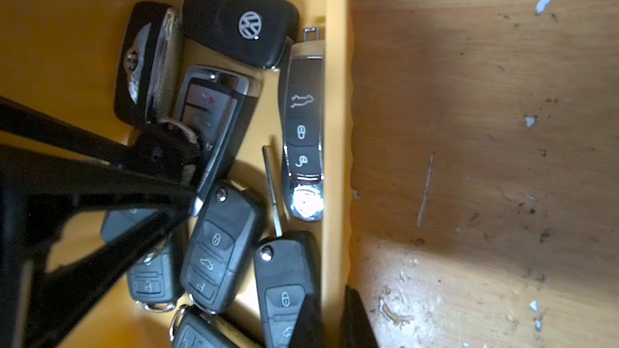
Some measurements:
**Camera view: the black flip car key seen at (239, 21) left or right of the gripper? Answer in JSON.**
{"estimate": "left"}

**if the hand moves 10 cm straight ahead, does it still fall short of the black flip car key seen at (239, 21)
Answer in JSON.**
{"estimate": false}

